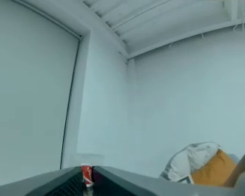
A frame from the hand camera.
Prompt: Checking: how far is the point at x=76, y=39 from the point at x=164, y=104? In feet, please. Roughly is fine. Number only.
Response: 5

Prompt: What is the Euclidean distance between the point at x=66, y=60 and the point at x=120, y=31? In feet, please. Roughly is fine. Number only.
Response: 4

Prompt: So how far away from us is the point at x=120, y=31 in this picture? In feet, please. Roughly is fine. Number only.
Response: 6

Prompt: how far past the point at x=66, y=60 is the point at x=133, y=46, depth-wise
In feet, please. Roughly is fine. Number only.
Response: 3

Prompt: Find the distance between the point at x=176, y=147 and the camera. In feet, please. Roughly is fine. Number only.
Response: 5

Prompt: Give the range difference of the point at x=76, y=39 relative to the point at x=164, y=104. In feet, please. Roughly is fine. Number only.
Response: -1

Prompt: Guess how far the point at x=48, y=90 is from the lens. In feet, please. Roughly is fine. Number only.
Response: 3

